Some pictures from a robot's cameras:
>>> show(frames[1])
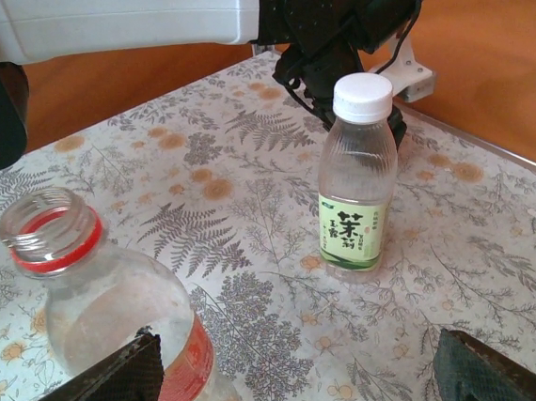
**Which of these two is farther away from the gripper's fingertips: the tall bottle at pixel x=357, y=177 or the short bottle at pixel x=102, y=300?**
tall bottle

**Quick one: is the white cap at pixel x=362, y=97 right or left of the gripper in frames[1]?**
right

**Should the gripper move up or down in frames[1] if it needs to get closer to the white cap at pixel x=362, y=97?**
up

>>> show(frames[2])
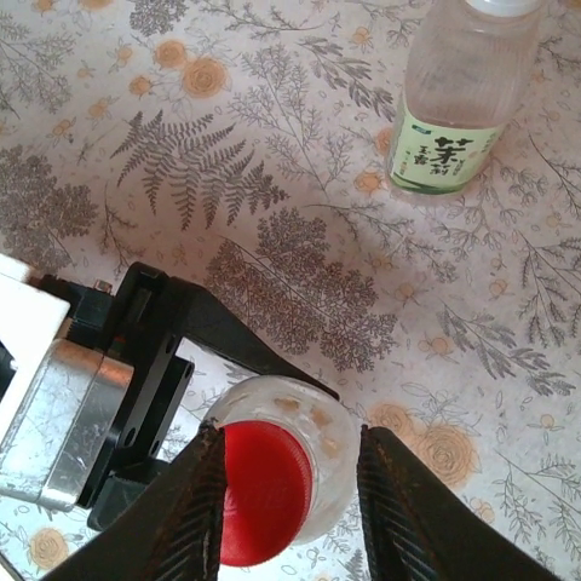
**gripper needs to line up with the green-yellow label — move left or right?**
right

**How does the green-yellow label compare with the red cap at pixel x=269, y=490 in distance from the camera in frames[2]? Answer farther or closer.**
farther

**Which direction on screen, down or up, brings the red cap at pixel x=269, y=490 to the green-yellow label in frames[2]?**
up

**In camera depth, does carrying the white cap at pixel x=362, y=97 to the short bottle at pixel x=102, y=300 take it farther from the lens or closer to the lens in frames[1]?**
closer

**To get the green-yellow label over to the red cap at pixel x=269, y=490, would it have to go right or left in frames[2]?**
left

